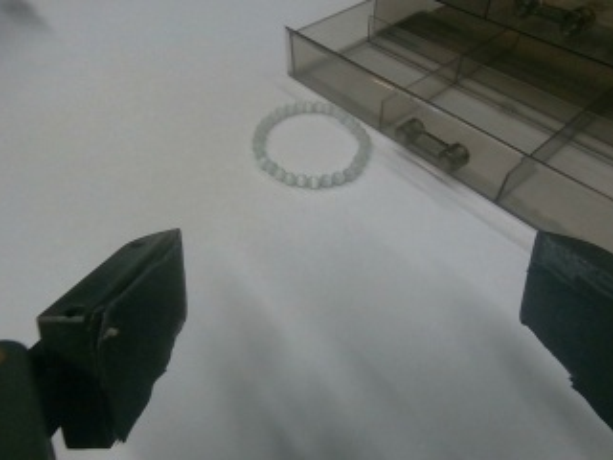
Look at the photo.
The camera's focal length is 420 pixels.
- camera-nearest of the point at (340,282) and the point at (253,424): The point at (253,424)
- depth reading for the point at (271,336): 14.7 centimetres
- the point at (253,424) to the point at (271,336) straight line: 3.0 centimetres
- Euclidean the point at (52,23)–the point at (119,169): 19.6 centimetres
